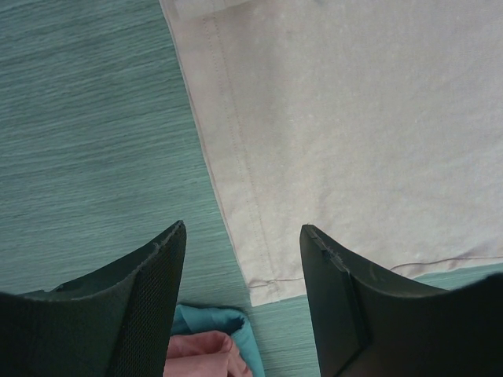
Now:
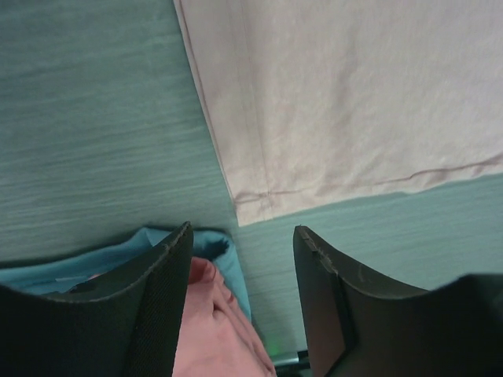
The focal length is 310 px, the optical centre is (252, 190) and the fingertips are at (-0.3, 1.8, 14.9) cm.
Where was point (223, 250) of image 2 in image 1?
[240, 326]
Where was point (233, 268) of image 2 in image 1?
[248, 342]
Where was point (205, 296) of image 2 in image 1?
[221, 364]
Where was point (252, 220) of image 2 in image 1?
[263, 302]
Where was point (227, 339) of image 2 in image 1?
out of view
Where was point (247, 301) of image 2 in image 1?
[263, 375]
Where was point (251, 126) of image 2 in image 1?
[258, 232]
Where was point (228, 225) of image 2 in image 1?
[244, 304]
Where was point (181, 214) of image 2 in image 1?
[207, 295]
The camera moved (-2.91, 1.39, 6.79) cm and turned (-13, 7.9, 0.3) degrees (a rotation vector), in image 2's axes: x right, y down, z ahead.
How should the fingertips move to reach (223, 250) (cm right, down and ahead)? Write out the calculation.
Match in image 1: (240, 326)
Lens distortion: small
With the camera's turn undone = (240, 326) rotated by (13, -7.9, -0.3) degrees = (199, 250)
Parallax in x = 199 - 223 = -24 px
Pixels from centre = 199 - 252 = -53 px
Depth = (focal length × move right - pixels from centre × move ahead) / parallax = (310 × (-2.91) - (-53) × 6.79) / (-24) = (-902.1 - (-359.87)) / (-24) = -542.23 / (-24) = 22.6 cm
Right of the camera = (x - centre x) × depth / focal length = (223 - 252) × 22.6 / 310 = -2.1 cm
Down from the camera = (y - centre y) × depth / focal length = (250 - 190) × 22.6 / 310 = 4.4 cm
Offset = (right, down, depth) - fingertips = (-2.1, 4.4, 22.6) - (-0.3, 1.8, 14.9) = (-1.8, 2.6, 7.7) cm
Between the fingers? no
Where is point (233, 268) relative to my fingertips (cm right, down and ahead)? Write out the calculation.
Match in image 1: (248, 342)
Lens distortion: small
With the camera's turn undone = (248, 342) rotated by (13, -7.9, -0.3) degrees = (207, 263)
Parallax in x = 207 - 233 = -26 px
Pixels from centre = 207 - 252 = -45 px
Depth = (focal length × move right - pixels from centre × move ahead) / parallax = (310 × (-2.91) - (-45) × 6.79) / (-26) = (-902.1 - (-305.55)) / (-26) = -596.55 / (-26) = 22.9 cm
Right of the camera = (x - centre x) × depth / focal length = (233 - 252) × 22.9 / 310 = -1.4 cm
Down from the camera = (y - centre y) × depth / focal length = (268 - 190) × 22.9 / 310 = 5.8 cm
Offset = (right, down, depth) - fingertips = (-1.4, 5.8, 22.9) - (-0.3, 1.8, 14.9) = (-1.1, 4.0, 8.0) cm
Between the fingers? no
